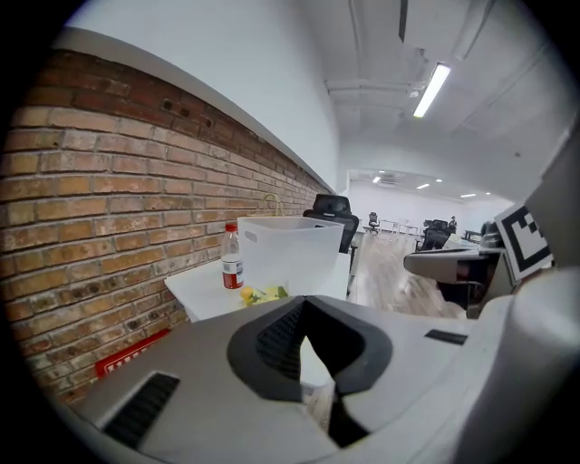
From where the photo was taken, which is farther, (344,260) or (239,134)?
(344,260)

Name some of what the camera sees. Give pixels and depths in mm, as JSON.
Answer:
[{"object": "translucent white basket", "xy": [290, 249], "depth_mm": 323}]

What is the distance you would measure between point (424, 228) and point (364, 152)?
3.806 m

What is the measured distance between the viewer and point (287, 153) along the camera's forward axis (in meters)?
0.918

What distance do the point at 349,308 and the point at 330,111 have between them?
245.0cm

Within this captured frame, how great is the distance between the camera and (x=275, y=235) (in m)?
0.304

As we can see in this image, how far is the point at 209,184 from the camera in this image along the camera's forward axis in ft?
1.692

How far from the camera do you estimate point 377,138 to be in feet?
8.053

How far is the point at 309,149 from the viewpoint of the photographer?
44.51 inches

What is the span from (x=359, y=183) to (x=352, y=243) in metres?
4.109

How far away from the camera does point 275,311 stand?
0.082 m

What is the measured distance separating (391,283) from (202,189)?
2.543 m

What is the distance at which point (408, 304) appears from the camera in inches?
53.24

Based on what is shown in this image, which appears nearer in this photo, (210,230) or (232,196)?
(210,230)

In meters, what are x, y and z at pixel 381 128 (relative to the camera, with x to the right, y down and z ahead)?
(1.915, -2.291, 2.358)

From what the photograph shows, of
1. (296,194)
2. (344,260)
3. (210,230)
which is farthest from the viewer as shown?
(296,194)

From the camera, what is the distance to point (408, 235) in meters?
4.459

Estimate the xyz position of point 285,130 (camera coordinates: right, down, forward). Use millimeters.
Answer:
(-69, -608, 732)
